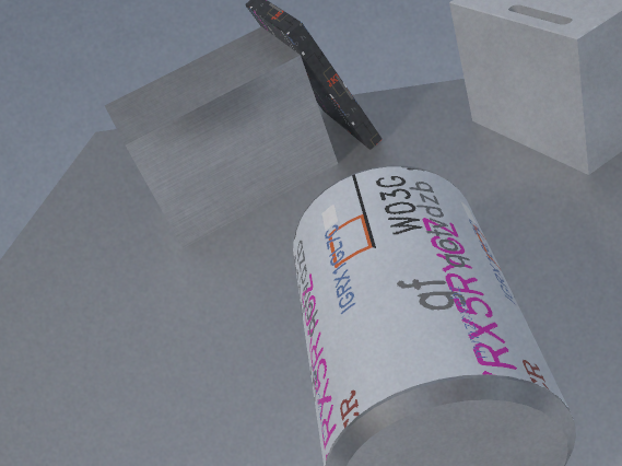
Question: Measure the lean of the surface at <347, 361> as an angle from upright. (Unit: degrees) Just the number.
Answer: 58

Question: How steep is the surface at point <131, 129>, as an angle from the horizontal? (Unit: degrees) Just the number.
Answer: 0

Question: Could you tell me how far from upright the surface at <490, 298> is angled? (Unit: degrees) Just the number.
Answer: 45

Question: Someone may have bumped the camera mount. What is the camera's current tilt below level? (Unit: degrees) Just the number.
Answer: 39

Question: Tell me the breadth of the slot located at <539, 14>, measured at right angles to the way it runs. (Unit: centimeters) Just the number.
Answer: 0.6

